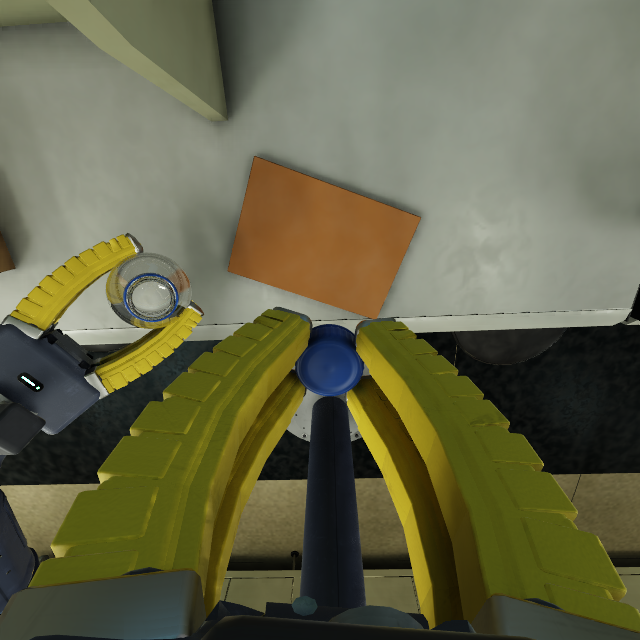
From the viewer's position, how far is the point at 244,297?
46.2cm

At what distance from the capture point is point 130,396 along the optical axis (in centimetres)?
150.0

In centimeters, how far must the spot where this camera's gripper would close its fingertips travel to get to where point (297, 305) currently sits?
32.4

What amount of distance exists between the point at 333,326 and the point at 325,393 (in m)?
0.030

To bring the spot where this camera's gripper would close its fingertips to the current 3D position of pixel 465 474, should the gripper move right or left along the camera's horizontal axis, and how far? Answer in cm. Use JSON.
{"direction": "right", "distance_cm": 2.9}

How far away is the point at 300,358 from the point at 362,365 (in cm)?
2.7

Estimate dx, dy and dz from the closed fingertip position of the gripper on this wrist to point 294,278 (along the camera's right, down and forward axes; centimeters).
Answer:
(-3.9, -7.6, 29.6)

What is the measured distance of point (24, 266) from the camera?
0.451 m

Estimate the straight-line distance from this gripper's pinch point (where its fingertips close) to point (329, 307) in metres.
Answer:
0.322

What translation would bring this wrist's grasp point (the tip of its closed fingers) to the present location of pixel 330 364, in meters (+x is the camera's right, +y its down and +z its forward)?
(0.000, 0.001, -0.006)

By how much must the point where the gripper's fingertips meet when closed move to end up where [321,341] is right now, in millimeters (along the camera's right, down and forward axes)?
(-4, -10, -10)

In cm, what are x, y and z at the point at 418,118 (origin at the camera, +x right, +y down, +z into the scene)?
(11.5, -23.5, 37.5)

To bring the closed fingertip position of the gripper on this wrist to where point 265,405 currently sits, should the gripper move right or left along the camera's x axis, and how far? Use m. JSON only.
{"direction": "left", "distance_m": 0.026}

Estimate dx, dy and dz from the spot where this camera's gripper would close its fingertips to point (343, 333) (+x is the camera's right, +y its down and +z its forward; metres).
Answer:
(0.006, -0.013, -0.005)

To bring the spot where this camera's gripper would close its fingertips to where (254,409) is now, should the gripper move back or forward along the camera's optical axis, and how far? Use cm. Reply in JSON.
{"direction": "back", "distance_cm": 5.0}

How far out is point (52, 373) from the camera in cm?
25.9

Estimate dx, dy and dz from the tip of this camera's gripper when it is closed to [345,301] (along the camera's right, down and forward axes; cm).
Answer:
(3.2, -4.5, 30.8)

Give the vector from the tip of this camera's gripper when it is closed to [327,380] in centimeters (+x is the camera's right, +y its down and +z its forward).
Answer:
(-0.1, 0.8, -0.3)

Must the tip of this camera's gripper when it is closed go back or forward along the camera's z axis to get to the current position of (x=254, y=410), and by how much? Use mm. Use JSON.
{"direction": "back", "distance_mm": 50}

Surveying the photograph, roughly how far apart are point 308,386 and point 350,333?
0.030 m
